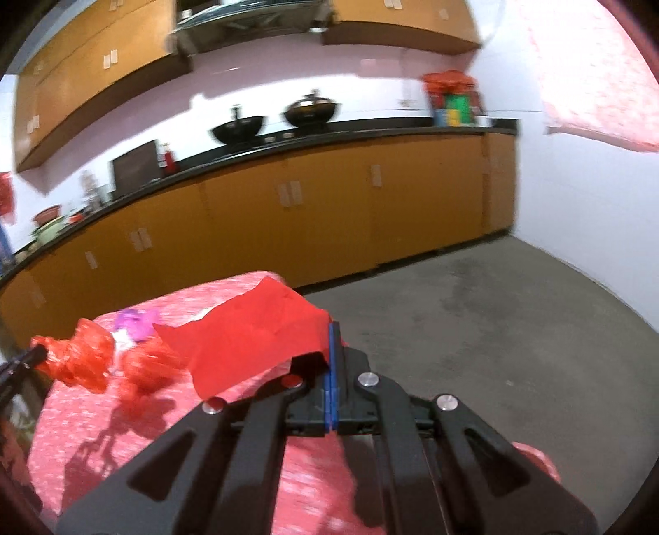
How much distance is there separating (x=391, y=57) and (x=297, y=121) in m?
0.978

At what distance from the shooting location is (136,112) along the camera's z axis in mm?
1081

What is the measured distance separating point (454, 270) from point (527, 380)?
30.09 inches

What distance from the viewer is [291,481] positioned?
0.534 ft

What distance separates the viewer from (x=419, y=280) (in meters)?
1.252

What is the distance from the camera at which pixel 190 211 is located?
38.91 inches

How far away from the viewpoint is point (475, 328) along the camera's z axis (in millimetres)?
884

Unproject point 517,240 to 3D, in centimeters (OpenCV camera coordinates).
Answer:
(134.7, -20.5, 142.5)

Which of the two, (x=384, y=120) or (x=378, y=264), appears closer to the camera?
(x=378, y=264)

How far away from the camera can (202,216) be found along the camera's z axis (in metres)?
1.012

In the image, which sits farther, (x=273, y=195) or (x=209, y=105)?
(x=209, y=105)

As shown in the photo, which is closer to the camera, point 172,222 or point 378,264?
point 172,222

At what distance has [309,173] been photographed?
104.8 cm

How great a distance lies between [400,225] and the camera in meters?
1.257

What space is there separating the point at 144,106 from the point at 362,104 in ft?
4.912

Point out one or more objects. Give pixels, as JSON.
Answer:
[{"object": "red sheet", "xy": [251, 337]}]

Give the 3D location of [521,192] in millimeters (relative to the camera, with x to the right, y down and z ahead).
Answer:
(1335, -525, 1307)

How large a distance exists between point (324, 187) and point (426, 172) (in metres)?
0.541
